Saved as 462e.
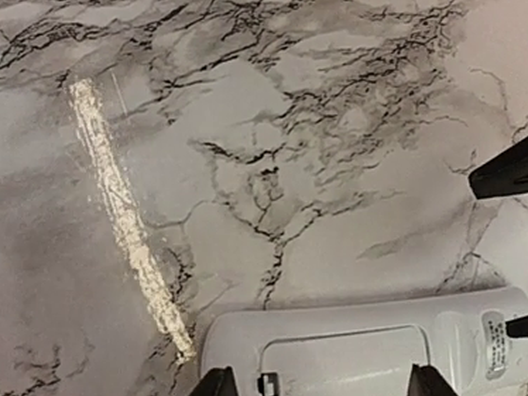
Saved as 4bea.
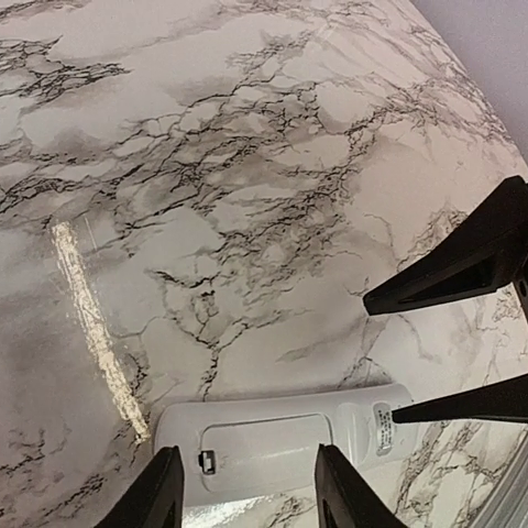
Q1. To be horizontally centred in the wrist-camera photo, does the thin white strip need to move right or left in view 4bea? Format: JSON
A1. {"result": "right"}

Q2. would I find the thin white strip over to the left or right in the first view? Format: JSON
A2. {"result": "left"}

